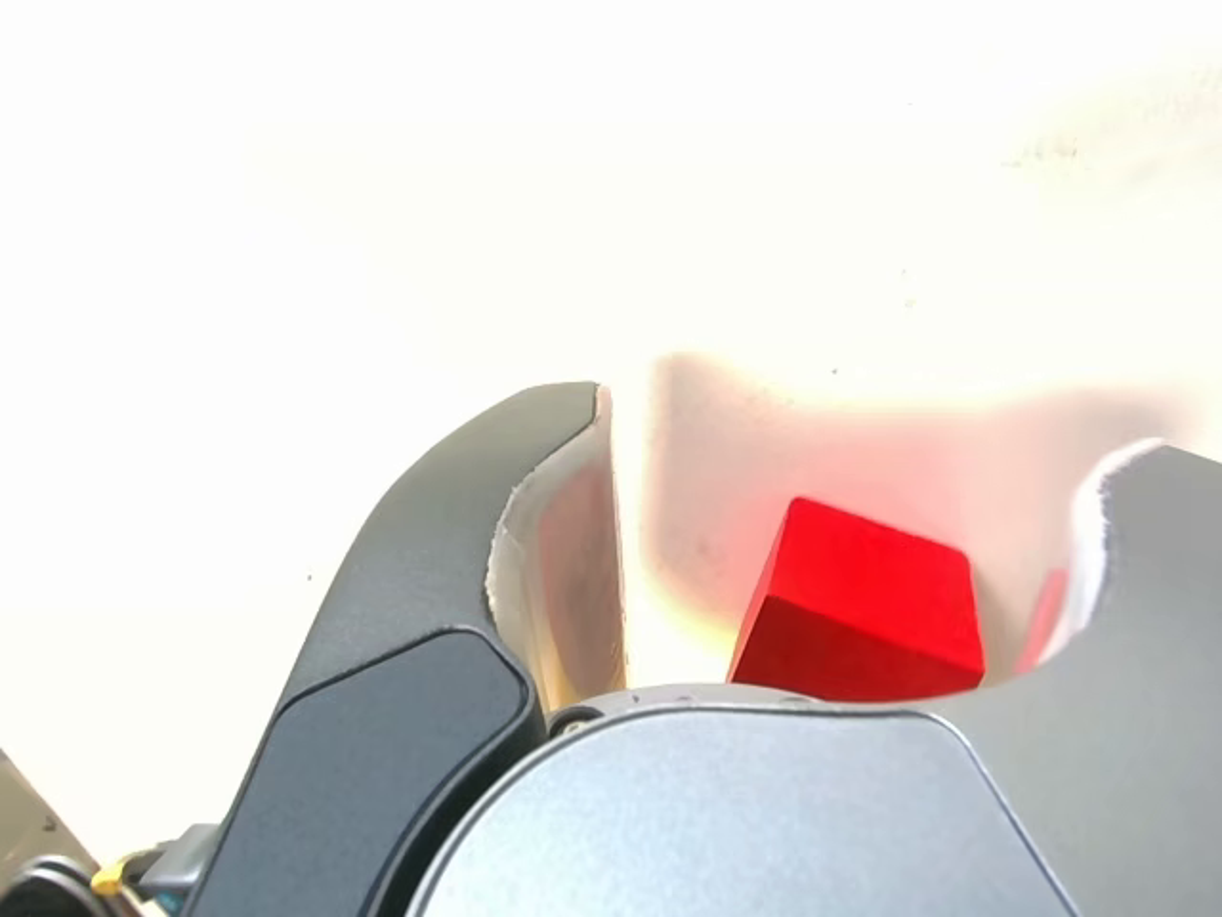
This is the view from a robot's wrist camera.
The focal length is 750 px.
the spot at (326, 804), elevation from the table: 4.8 inches
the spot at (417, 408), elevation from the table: 0.0 inches
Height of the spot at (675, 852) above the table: 4.8 inches
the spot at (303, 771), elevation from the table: 4.8 inches
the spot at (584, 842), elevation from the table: 4.8 inches
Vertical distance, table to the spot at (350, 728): 4.6 inches
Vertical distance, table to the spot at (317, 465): 0.0 inches
